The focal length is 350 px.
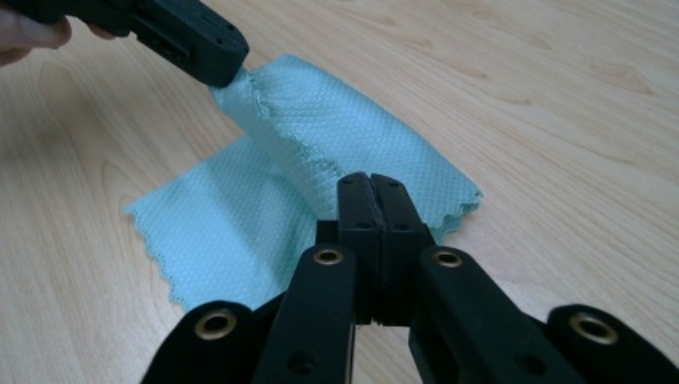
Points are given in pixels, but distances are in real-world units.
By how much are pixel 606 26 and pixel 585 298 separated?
21.8cm

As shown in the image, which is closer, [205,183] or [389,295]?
[389,295]

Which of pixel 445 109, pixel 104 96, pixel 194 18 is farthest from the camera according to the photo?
pixel 104 96

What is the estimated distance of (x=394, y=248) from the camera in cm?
7.0

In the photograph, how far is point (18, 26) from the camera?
0.123 meters

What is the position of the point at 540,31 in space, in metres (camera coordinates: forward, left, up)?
(0.256, -0.150, 0.120)

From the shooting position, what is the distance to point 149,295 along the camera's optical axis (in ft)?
0.531

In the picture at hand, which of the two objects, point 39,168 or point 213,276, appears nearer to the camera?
point 213,276

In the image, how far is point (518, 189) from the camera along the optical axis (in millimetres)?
184

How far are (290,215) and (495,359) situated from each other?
13.8 cm

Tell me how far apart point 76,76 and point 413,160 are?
0.843ft

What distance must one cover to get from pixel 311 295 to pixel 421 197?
0.088 m

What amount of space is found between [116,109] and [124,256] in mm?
113

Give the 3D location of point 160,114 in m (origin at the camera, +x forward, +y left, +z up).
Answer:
(0.226, 0.116, 0.052)

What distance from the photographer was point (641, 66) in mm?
231

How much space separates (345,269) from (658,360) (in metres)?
0.047

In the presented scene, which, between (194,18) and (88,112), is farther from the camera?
(88,112)

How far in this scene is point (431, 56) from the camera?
24.6 centimetres

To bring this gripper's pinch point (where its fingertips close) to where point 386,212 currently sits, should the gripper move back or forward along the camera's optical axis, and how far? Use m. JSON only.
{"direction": "back", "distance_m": 0.036}

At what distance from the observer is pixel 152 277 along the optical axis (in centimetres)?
16.7

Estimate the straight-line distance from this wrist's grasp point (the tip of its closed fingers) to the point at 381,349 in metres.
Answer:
0.067

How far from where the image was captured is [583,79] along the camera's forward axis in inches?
8.93

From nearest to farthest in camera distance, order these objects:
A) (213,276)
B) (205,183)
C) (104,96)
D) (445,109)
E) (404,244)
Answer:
(404,244)
(213,276)
(205,183)
(445,109)
(104,96)

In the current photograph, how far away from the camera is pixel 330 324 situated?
52 mm

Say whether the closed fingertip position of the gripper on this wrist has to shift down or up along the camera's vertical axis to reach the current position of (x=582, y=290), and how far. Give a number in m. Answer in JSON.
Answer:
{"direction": "down", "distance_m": 0.035}

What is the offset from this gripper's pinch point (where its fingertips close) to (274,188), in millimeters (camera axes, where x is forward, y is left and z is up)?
(75, 43, 11)

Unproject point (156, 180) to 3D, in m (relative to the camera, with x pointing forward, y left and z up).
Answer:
(0.198, 0.104, 0.008)
